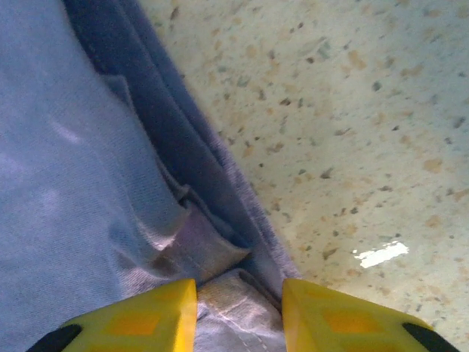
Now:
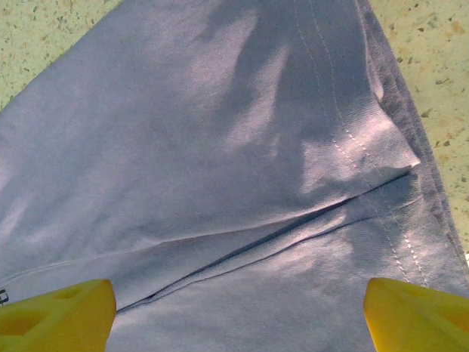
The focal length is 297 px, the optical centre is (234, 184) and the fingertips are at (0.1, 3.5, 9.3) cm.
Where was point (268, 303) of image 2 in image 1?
out of view
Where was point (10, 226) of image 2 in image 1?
out of view
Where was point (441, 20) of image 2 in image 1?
[334, 47]
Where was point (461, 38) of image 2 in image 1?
[362, 75]
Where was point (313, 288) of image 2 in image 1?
out of view
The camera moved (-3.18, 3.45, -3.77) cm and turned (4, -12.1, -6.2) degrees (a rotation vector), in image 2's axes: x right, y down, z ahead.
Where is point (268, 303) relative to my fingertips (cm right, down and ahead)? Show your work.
Same point in image 1: out of view, so can't triangulate
Estimated depth: about 15.6 cm
Right of the camera = (x - centre x) * depth / focal length = (268 - 234) * 15.6 / 297 = 1.8 cm
Down from the camera = (y - centre y) * depth / focal length = (303 - 184) * 15.6 / 297 = 6.3 cm
Offset = (right, down, depth) - fingertips = (1.8, 6.3, 15.6) - (0.1, 3.5, 9.3) = (1.7, 2.8, 6.3) cm
Between the fingers? no
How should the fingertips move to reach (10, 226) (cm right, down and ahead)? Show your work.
Same point in image 1: out of view, so can't triangulate
Estimated depth: about 22.3 cm
Right of the camera: about -17.1 cm
Down from the camera: about 3.2 cm
Offset = (right, down, depth) - fingertips = (-17.1, 3.2, 22.3) - (0.1, 3.5, 9.3) = (-17.2, -0.3, 13.0) cm
Between the fingers? no
